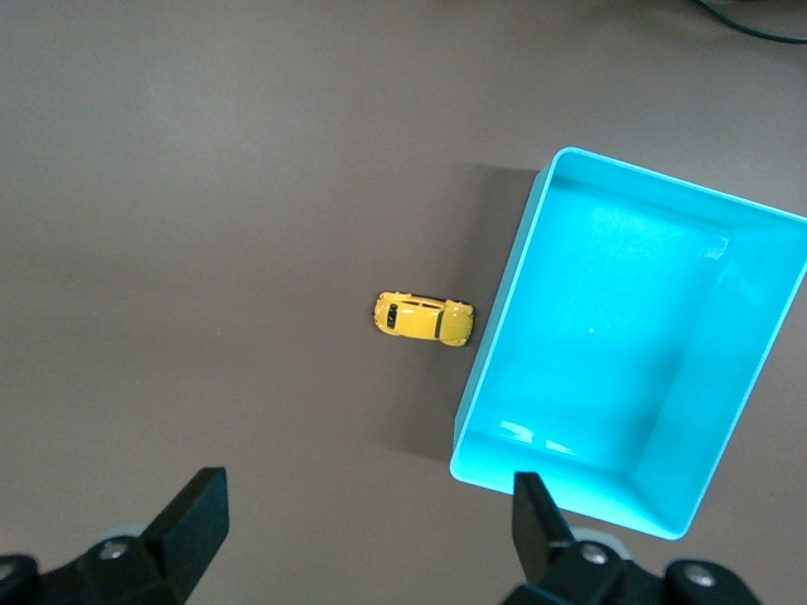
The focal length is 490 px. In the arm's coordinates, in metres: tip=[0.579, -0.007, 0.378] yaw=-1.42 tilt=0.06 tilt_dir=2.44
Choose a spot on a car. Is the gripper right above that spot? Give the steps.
Car: pixel (424, 320)
Spot straight below the gripper: (408, 310)
Offset right in the image ~ 0.017 m
Offset up in the image ~ -0.011 m
Image right, in the arm's axes = (cos(yaw), sin(yaw)) = (cos(-1.42), sin(-1.42)) = (0.150, -0.989)
Image up, in the arm's axes = (-sin(yaw), cos(yaw)) = (0.989, 0.150)
Move = offset right * image right + offset up * image up = 0.017 * (0.150, -0.989) + (-0.011) * (0.989, 0.150) = (-0.008, -0.018) m
Target = tip + move = (0.579, -0.007) + (-0.008, -0.018) = (0.571, -0.025) m
Distance to move = sqrt((-0.008)**2 + (-0.018)**2) = 0.01970 m
Lined up (within 0.02 m)? 0.01970 < 0.02, so yes
